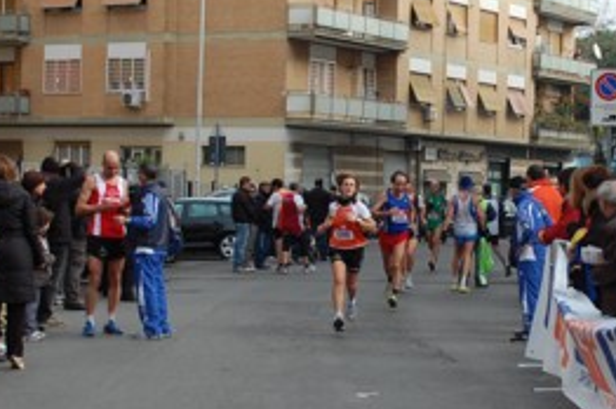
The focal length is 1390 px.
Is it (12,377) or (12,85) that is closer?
(12,377)

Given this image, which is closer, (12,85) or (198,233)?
(198,233)

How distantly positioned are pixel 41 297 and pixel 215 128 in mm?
34028

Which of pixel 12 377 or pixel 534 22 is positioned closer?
pixel 12 377

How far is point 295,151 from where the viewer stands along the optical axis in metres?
49.4

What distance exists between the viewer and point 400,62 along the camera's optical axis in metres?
53.8

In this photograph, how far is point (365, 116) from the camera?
51.6 m

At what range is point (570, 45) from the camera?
67292 mm

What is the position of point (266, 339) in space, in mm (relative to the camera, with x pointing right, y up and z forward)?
(-438, -1453, 14988)

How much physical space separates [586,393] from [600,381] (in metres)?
0.40

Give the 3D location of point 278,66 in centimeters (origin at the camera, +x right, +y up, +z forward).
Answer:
(-102, 481, 4874)

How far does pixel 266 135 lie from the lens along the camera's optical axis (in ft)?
161

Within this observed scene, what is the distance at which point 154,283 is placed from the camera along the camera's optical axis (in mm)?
14771

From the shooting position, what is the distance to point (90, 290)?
15.2 metres

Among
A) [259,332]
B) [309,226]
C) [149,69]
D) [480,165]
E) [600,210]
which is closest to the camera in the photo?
[600,210]

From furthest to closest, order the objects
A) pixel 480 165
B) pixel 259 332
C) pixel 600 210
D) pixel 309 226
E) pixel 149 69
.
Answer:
pixel 480 165 > pixel 149 69 > pixel 309 226 > pixel 259 332 > pixel 600 210

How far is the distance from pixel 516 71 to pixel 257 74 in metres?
17.1

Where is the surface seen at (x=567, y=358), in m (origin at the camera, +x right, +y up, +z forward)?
(2.02, -1.20, 10.69)

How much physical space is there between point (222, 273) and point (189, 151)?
23.3 metres

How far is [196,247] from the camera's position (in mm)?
33258

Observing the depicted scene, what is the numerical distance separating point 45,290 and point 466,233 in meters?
8.46

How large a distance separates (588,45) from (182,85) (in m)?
30.0

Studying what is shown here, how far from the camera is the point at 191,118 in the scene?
50.4m
